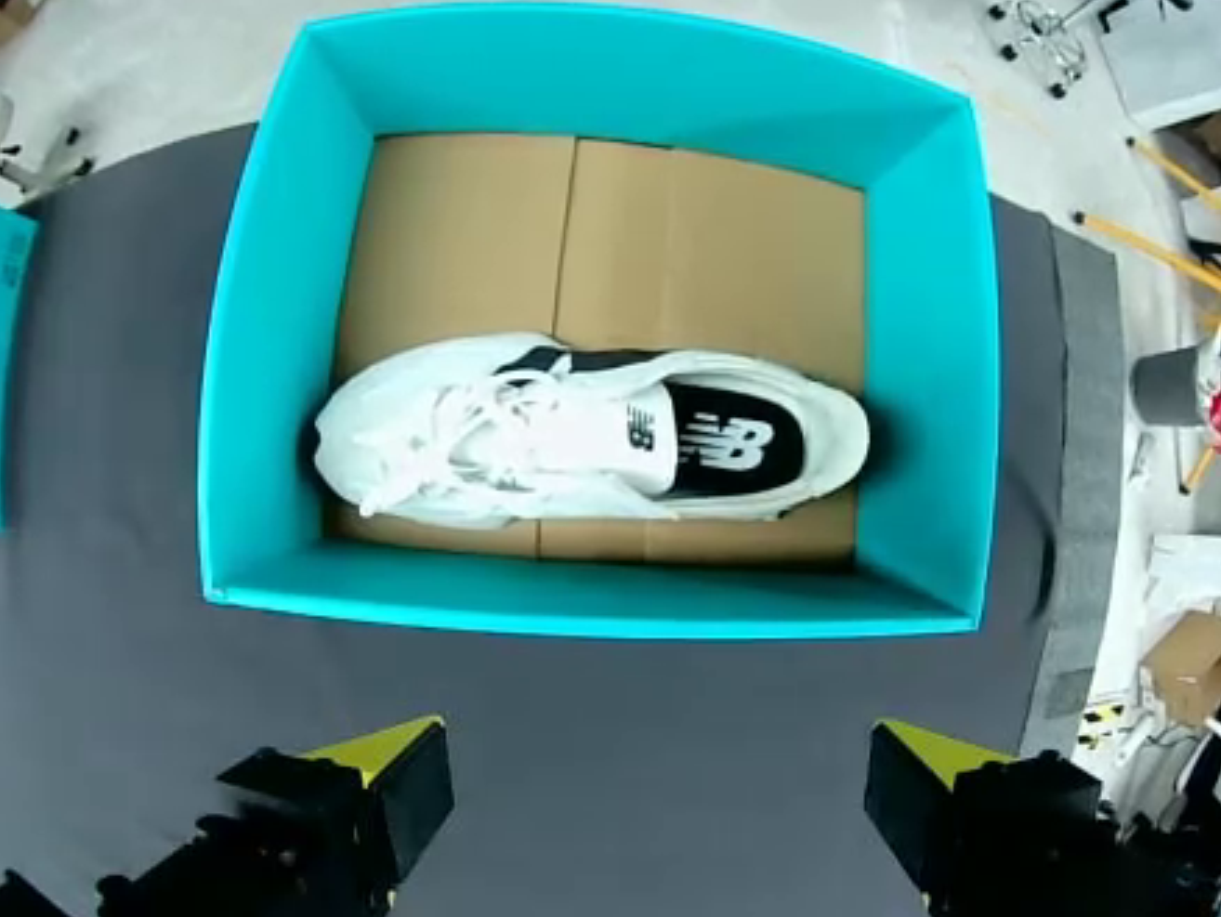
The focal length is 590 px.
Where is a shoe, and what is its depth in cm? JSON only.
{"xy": [480, 430], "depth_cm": 26.5}
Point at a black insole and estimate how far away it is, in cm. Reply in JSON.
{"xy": [740, 441], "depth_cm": 31.8}
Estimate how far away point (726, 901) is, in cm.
41.0
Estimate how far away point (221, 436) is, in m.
0.204
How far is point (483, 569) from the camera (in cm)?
30.4
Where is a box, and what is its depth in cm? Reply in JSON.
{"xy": [648, 79], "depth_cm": 26.3}
